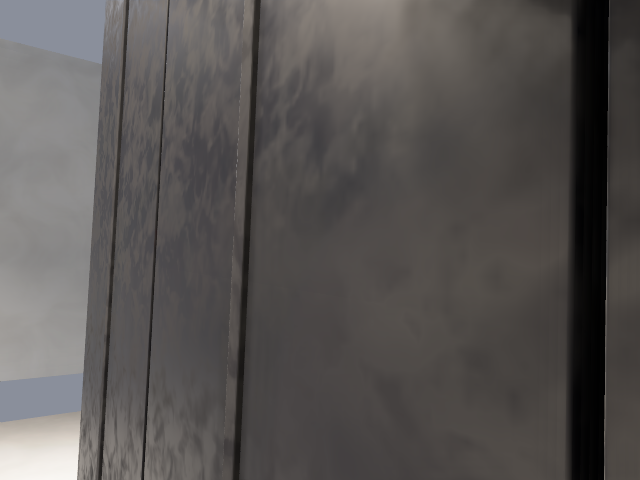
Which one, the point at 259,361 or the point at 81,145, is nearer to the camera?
the point at 259,361

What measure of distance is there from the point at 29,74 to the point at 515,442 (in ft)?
13.112

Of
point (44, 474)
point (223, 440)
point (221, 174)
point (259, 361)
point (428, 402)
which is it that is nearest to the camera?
point (428, 402)

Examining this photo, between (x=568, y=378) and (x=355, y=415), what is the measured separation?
0.121 metres

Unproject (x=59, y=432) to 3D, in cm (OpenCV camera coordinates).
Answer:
(-133.2, 98.4, 231.0)

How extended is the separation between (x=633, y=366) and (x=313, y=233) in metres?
0.184

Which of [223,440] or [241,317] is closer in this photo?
[241,317]

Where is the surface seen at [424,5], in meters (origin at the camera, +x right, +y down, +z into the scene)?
(0.051, -0.114, 0.220)

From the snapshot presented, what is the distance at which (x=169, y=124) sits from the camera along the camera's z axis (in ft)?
1.849

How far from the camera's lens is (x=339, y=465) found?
25.3 centimetres

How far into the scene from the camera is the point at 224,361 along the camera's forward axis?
1.273 feet

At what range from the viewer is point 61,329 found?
3.364m

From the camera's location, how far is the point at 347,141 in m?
0.264

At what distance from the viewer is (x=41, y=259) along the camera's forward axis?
329.7cm

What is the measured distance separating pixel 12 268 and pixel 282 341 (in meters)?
3.600

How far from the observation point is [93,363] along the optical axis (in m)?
0.905

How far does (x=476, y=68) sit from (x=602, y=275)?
0.320ft

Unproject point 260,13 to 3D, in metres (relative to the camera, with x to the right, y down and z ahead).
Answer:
(-0.049, -0.185, 0.369)

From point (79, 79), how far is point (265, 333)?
3.831 m

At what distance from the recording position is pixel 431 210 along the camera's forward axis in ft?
0.685

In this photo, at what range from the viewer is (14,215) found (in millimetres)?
3207

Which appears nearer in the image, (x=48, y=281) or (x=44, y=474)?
(x=44, y=474)

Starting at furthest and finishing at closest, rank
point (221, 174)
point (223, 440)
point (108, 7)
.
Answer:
point (108, 7)
point (221, 174)
point (223, 440)
